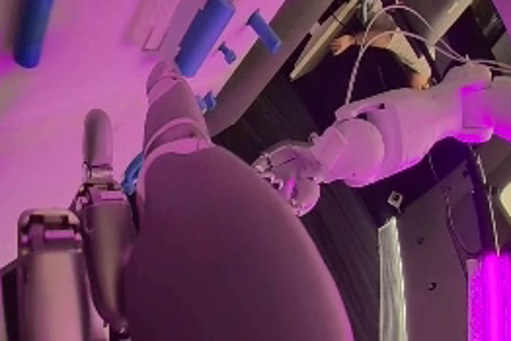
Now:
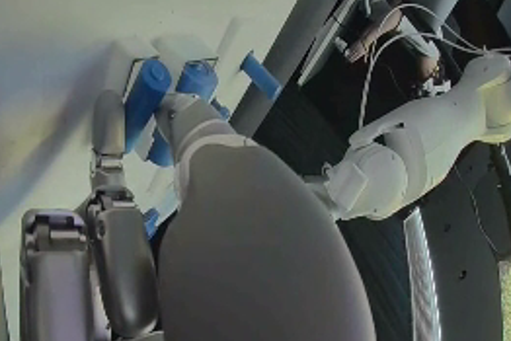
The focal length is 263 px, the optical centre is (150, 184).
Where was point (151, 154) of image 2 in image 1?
[175, 59]
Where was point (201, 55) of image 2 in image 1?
out of view
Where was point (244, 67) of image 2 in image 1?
[251, 22]
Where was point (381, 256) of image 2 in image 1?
[354, 255]
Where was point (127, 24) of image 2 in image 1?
out of view
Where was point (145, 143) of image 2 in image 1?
[171, 49]
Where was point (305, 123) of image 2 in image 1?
[293, 116]
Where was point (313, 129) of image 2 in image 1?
[300, 123]
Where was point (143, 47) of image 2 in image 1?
out of view
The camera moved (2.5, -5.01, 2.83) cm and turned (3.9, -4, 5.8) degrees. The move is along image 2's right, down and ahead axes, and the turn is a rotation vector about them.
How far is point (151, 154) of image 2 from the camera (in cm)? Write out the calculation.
Same point in image 1: (175, 59)
Lens distortion: too large to triangulate
Estimated depth ≈ 16.7 cm
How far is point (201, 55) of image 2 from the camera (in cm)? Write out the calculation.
Same point in image 1: out of view, so can't triangulate
Estimated depth ≈ 14.0 cm
